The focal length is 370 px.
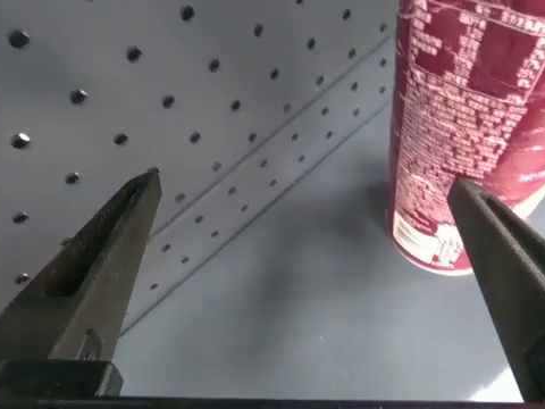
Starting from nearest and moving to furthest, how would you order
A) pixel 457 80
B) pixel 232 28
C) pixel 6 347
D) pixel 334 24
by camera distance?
pixel 6 347, pixel 457 80, pixel 232 28, pixel 334 24

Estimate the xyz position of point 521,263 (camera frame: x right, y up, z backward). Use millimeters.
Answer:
(59, -14, -87)

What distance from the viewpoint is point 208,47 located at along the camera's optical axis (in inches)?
6.08

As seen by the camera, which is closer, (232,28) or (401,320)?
(232,28)

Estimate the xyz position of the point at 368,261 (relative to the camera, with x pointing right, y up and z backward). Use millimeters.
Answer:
(57, -34, -221)

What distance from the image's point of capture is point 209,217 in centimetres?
22.2

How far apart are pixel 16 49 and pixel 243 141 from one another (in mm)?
108

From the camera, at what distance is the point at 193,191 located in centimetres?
20.0

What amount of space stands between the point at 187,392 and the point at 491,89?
0.677ft

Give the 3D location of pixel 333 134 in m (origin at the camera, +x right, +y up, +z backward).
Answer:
(0.041, 0.047, -0.251)

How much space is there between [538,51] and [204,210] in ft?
0.548

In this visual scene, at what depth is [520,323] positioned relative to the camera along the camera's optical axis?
0.287ft

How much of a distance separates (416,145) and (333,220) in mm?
96

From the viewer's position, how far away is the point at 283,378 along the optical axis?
0.202m

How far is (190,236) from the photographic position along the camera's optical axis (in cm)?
22.1

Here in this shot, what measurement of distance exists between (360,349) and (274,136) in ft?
0.417

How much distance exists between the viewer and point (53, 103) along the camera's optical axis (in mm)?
131

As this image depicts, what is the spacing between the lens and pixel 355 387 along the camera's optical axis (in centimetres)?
19.2

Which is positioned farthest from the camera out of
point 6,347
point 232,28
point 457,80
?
point 232,28

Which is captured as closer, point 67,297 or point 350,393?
point 67,297

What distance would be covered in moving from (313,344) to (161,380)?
0.303ft

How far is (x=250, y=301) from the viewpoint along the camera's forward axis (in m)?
0.227
